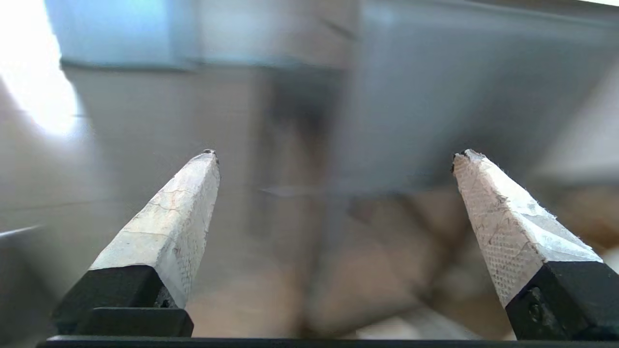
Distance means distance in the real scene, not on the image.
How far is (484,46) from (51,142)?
1.502m

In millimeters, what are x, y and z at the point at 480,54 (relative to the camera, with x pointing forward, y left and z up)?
(357, -194, 141)

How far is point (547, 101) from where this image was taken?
0.442 m

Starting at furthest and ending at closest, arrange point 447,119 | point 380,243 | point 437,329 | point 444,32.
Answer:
point 380,243, point 437,329, point 447,119, point 444,32

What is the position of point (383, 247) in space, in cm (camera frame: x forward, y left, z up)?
(108.1, -24.9, -23.8)

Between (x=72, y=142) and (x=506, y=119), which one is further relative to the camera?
(x=72, y=142)

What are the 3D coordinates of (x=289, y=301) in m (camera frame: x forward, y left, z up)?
(0.873, 0.058, -0.345)

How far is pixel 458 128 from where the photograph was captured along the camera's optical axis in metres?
0.426

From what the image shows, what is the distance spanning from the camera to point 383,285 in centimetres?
96.2

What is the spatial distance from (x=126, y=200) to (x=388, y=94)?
1.017 meters

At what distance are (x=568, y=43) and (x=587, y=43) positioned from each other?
1.24 inches

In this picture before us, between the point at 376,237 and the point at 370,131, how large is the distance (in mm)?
790

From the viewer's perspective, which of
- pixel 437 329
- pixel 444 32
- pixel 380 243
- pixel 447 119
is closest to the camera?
pixel 444 32

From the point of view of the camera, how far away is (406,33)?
0.314 meters

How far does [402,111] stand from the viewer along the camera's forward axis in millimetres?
378

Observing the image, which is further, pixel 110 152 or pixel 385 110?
pixel 110 152

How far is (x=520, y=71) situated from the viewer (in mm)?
392

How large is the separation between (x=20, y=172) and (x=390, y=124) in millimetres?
1305

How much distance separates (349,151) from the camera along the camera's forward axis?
0.393m

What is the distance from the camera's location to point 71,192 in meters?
1.048

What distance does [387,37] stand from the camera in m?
0.311

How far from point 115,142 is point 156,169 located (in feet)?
0.831
